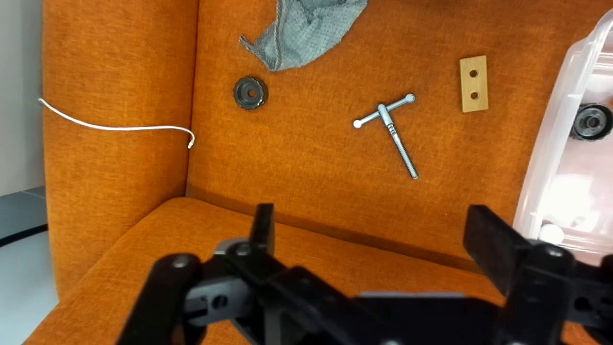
the wooden block at (474,84) longest visible dimension: 3.4 inches
estimated depth of the crossbar at (371,117): 25.3 inches
more distant of the seat at (306,163) / the wooden block at (474,84): the seat
the stem at (402,152) camera depth: 25.4 inches
